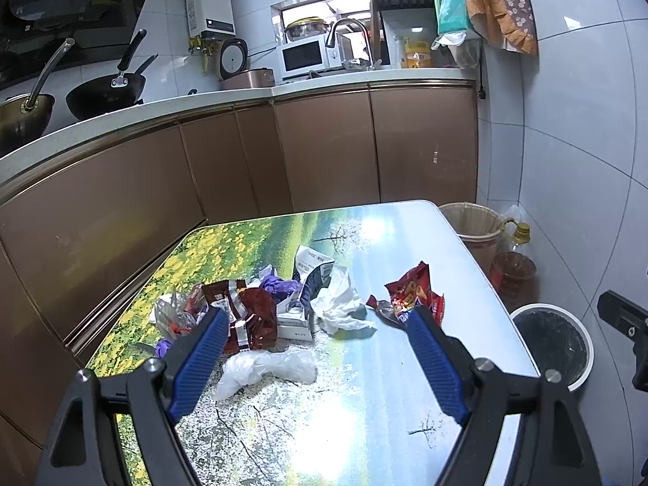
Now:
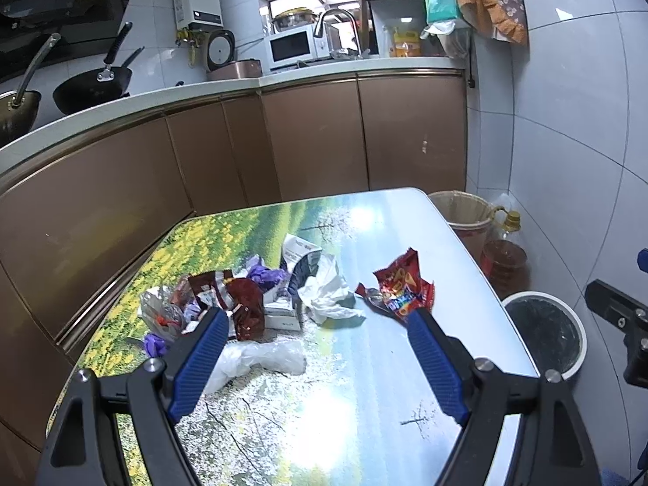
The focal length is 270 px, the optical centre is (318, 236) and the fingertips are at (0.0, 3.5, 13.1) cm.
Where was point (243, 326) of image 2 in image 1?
[256, 336]
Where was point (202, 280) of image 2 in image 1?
[216, 289]
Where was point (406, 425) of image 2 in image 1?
[414, 435]
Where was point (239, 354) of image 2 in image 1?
[251, 363]
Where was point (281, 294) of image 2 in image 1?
[294, 305]
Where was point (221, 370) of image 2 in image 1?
[233, 378]
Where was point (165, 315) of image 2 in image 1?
[179, 323]
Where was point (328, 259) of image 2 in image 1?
[340, 271]
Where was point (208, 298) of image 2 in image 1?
[221, 307]
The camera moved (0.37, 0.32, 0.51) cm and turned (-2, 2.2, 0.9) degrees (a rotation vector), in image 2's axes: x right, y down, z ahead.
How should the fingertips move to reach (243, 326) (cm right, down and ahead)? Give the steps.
Same point in image 1: (256, 336)
Lens distortion: small
Without the rotation = (256, 336) rotated by (2, -2.2, -0.9) degrees = (247, 327)
Disparity in x = 247 - 243 = 4 px, too small to triangulate
Depth: about 25.5 cm
Right of the camera: about -7.6 cm
Down from the camera: about 9.2 cm
Offset = (right, down, depth) - fingertips = (-7.6, 9.2, 25.5) - (0.0, 3.5, 13.1) = (-7.6, 5.7, 12.4) cm
Between the fingers? no
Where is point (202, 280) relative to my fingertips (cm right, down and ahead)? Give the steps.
Same point in image 1: (216, 289)
Lens distortion: small
Without the rotation = (216, 289) rotated by (2, -2.2, -0.9) degrees = (205, 282)
Disparity in x = 205 - 202 = 3 px, too small to triangulate
Depth: about 29.7 cm
Right of the camera: about -13.8 cm
Down from the camera: about 5.3 cm
Offset = (right, down, depth) - fingertips = (-13.8, 5.3, 29.7) - (0.0, 3.5, 13.1) = (-13.8, 1.8, 16.6) cm
Between the fingers? no
